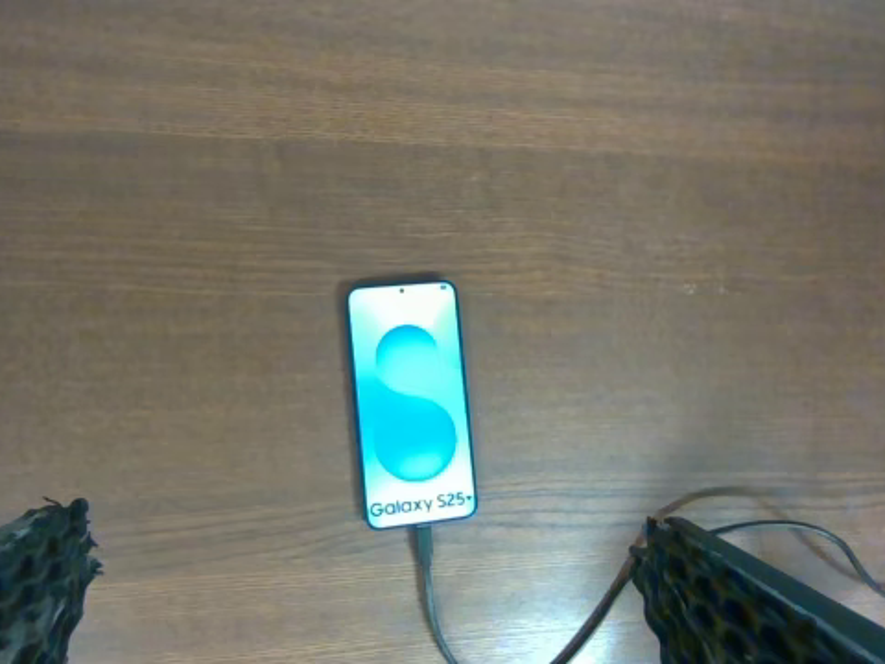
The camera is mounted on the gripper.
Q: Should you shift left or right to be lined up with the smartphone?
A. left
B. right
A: B. right
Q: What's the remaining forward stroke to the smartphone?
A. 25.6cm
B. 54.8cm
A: A. 25.6cm
